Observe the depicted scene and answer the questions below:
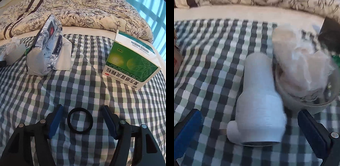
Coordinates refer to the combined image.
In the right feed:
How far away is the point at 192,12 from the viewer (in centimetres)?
24.8

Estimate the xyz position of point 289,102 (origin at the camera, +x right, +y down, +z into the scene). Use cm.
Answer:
(3.4, 2.1, 11.8)

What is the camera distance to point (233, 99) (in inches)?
5.10

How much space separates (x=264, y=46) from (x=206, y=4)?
253 mm

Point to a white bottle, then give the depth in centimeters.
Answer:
(259, 106), 8.8 centimeters

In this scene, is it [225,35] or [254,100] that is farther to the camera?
[225,35]

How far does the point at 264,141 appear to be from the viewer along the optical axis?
0.076 meters

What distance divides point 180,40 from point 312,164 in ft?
0.912

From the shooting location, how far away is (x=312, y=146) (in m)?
0.076

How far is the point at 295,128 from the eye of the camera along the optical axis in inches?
4.59

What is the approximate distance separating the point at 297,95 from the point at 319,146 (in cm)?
5.7

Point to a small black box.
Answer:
[335, 37]

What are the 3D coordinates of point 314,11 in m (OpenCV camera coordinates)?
(0.163, -0.193, 0.252)

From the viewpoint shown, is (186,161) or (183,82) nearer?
(186,161)

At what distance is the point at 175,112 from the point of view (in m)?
0.108

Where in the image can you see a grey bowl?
(330, 99)

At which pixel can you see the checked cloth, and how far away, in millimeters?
(219, 64), 150 millimeters

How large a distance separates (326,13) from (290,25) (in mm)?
146

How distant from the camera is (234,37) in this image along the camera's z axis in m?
0.179

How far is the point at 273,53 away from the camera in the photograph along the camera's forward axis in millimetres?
170

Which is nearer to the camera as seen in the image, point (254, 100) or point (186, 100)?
point (254, 100)
